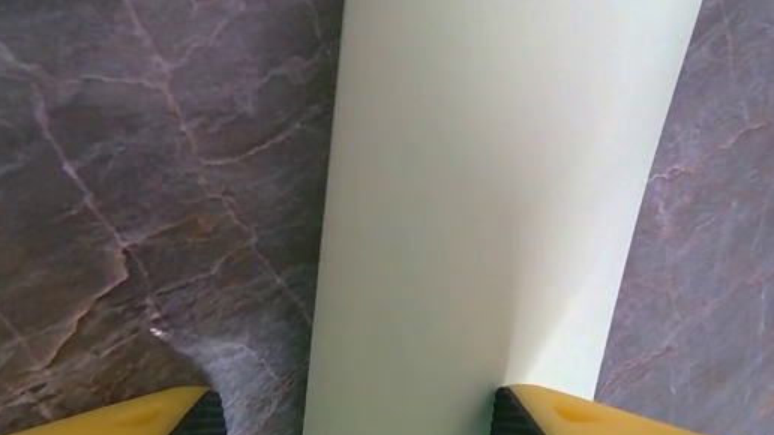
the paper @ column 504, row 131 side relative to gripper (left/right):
Right
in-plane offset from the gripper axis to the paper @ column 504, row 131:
Right by 24 mm; up by 40 mm
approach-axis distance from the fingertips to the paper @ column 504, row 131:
21 mm
